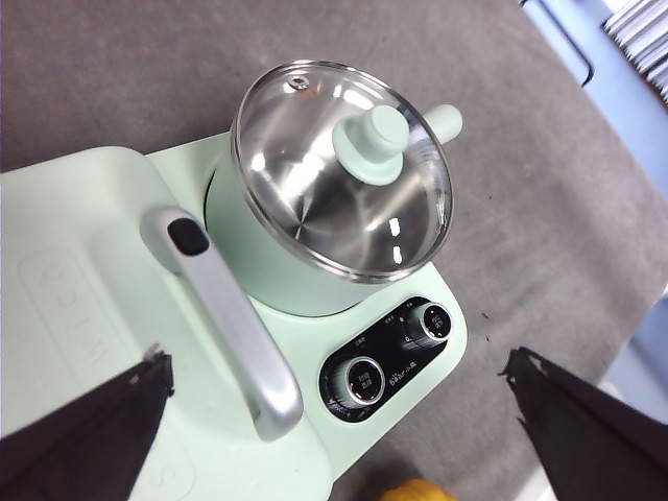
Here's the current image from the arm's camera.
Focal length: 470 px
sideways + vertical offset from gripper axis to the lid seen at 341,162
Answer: The in-plane displacement from the gripper axis to the lid seen at 341,162 amounts to 0.1 cm left and 2.2 cm up.
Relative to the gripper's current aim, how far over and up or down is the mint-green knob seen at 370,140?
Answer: Shift 1.5 cm right and 3.6 cm up.
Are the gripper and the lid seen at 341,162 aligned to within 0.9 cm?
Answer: nope
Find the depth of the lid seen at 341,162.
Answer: The camera is 27.9 cm from the lid seen at 341,162.
